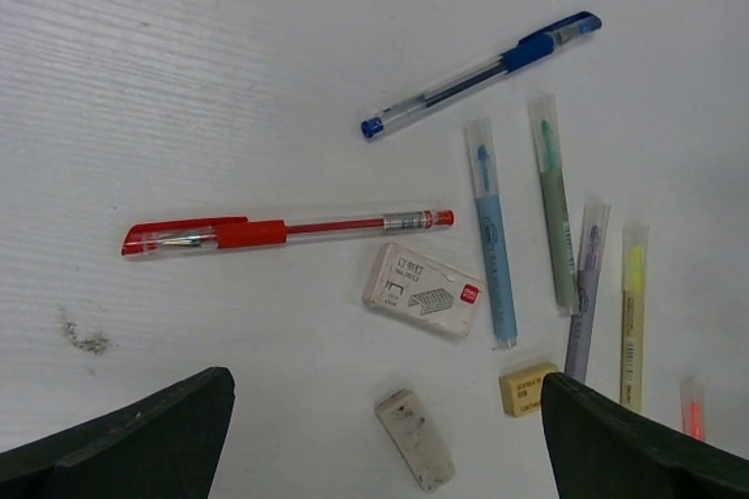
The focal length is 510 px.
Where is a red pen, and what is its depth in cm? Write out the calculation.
Location: (234, 231)
Edge pixels: (125, 239), (453, 218)
Size in the image = sqrt((453 - 125)**2 + (239 - 218)**2) = 329 px
Real size ~ 14.7 cm
Depth = focal length * real size / size in the image = 510 * 14.7 / 329 = 22.8 cm
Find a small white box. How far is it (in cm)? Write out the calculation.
Location: (421, 290)
Edge pixels: (373, 271), (476, 308)
Size in the image = sqrt((476 - 373)**2 + (308 - 271)**2) = 109 px
Real size ~ 5.5 cm
Depth = focal length * real size / size in the image = 510 * 5.5 / 109 = 25.7 cm
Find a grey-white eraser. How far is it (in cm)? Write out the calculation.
Location: (400, 412)
Edge pixels: (400, 451), (435, 429)
Size in the image = sqrt((435 - 400)**2 + (451 - 429)**2) = 41 px
Real size ~ 2.1 cm
Depth = focal length * real size / size in the image = 510 * 2.1 / 41 = 26.1 cm
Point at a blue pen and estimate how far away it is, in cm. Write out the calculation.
Location: (479, 131)
Edge pixels: (476, 120), (509, 346)
Size in the image = sqrt((509 - 476)**2 + (346 - 120)**2) = 228 px
Real size ~ 11.8 cm
Depth = focal length * real size / size in the image = 510 * 11.8 / 228 = 26.4 cm
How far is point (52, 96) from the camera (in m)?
0.19
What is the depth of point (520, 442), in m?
0.29
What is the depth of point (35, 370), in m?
0.20
